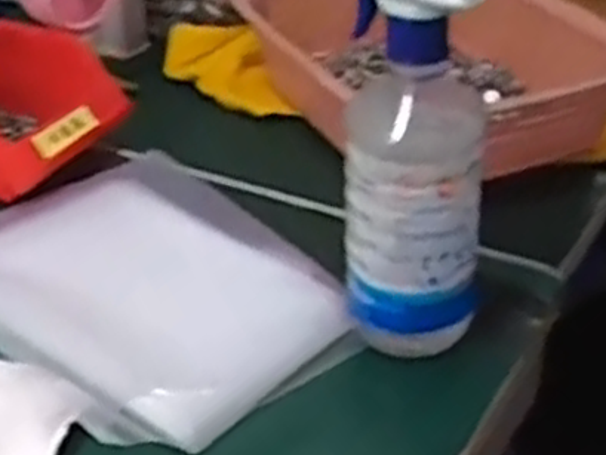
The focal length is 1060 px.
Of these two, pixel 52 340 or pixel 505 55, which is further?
pixel 505 55

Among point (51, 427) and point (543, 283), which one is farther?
point (543, 283)

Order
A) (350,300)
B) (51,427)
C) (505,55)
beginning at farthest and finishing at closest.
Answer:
1. (505,55)
2. (350,300)
3. (51,427)

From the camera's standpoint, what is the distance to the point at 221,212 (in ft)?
2.226

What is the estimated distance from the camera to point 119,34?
3.011 ft

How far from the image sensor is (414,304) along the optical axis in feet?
1.803

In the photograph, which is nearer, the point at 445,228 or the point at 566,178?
the point at 445,228

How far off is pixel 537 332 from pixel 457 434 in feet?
0.303

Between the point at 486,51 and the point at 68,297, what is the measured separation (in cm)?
44.0

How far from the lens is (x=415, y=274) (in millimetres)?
537

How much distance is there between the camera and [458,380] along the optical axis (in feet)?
2.078

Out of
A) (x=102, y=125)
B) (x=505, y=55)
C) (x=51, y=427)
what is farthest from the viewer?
(x=505, y=55)

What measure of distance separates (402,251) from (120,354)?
17.7 cm

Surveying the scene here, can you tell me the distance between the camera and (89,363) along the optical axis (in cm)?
59.9

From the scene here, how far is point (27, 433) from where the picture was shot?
1.672ft

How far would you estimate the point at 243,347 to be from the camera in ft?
1.887

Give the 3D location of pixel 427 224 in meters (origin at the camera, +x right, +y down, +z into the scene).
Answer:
(0.061, -0.001, 0.518)

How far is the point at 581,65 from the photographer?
787mm

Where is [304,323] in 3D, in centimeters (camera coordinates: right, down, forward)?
(0.1, 5.3, 57.8)

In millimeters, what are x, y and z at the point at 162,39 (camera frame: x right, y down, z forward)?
(-123, -165, 933)

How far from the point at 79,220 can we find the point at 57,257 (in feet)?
0.105

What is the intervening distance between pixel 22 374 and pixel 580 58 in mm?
469

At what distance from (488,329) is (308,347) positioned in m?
0.112
